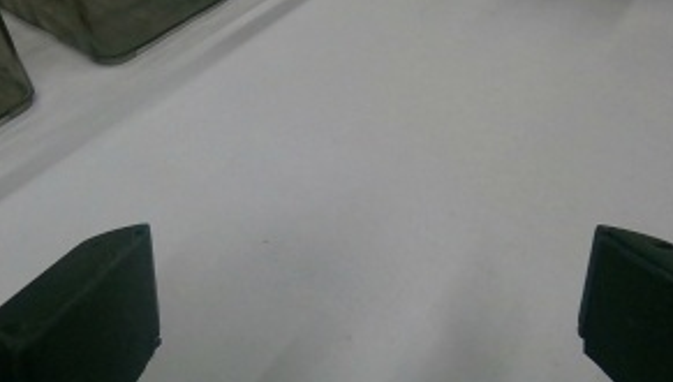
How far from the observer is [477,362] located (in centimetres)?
13.7

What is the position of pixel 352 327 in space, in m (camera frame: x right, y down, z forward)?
(0.005, 0.039, 0.140)

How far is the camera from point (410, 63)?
22.6 cm

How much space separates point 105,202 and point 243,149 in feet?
0.165

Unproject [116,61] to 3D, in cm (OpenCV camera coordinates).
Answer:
(-9.1, -5.3, 20.6)

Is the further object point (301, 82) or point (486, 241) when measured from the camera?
point (301, 82)

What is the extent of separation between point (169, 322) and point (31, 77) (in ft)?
0.419

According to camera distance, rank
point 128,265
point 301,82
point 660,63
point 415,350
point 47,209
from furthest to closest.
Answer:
point 660,63, point 301,82, point 47,209, point 415,350, point 128,265

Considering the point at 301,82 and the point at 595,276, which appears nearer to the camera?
the point at 595,276

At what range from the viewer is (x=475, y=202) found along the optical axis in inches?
6.89

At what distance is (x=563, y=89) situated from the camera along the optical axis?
0.731 feet

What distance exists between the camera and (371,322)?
14.2 centimetres

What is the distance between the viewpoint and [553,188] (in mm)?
183

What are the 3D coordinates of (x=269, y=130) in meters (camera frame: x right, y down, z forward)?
(-0.025, -0.022, 0.189)

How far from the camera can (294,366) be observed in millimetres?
131

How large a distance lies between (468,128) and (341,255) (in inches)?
3.17

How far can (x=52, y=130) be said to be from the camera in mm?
181

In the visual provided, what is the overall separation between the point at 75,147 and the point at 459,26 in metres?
0.180

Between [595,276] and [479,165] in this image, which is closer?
[595,276]

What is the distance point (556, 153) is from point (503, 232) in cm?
4.9

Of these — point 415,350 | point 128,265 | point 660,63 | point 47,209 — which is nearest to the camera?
point 128,265

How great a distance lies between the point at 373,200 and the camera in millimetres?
172

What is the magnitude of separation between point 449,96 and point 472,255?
80 mm
